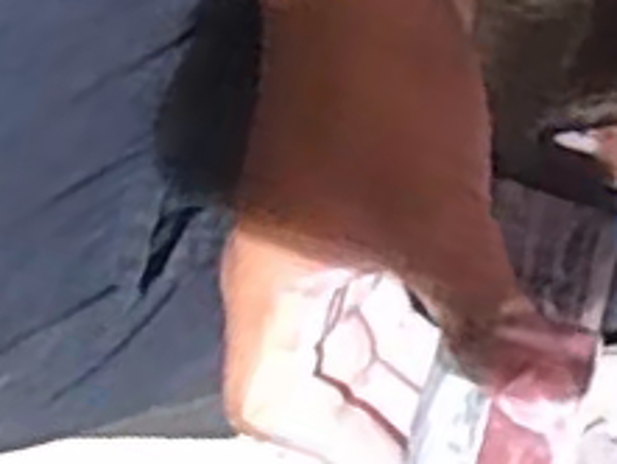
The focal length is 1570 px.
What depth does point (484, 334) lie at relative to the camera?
37.6 cm

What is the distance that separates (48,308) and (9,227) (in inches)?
1.23

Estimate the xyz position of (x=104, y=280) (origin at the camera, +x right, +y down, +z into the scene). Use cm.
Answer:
(-5.6, 1.3, 43.3)

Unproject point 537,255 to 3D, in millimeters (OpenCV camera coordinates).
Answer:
(60, 6, 407)

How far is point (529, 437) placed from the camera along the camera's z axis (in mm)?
387

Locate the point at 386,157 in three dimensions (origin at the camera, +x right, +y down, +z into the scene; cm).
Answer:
(1.9, -1.8, 37.1)

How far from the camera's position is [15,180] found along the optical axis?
0.401m

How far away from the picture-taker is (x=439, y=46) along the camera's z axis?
0.376m

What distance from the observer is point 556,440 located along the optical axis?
385 mm

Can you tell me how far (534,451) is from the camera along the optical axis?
0.385 metres

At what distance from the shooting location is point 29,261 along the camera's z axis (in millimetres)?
409

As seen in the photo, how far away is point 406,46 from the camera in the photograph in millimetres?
374

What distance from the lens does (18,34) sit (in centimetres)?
40.1
